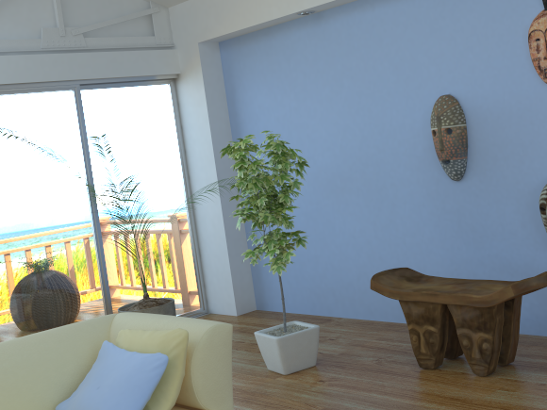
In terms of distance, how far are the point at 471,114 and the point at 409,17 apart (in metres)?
0.76

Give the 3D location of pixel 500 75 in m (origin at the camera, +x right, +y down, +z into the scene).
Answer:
(1.31, -0.75, 4.73)

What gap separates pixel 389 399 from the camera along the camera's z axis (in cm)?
416

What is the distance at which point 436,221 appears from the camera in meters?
5.29

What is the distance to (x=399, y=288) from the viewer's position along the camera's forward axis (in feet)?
15.0

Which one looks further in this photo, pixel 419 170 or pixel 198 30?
pixel 198 30

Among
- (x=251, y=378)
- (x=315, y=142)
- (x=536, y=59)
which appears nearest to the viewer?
(x=536, y=59)

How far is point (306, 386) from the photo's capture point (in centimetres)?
459

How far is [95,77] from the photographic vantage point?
6.42 meters

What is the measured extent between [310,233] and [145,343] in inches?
116

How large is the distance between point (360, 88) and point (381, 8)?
563 millimetres

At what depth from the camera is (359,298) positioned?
596 centimetres

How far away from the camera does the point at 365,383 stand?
448 centimetres

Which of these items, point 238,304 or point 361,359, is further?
point 238,304

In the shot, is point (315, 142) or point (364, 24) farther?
point (315, 142)

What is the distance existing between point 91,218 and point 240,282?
1271mm

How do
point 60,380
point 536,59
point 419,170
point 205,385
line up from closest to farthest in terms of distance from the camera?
point 205,385 → point 60,380 → point 536,59 → point 419,170

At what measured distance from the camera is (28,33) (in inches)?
245

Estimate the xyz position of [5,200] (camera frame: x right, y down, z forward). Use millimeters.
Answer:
(-1871, -40, 6058)

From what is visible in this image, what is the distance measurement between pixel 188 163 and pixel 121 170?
59cm

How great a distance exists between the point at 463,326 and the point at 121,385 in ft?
6.12

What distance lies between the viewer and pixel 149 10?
677cm

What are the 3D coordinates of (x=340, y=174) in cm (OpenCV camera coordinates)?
(48, -21, 590)
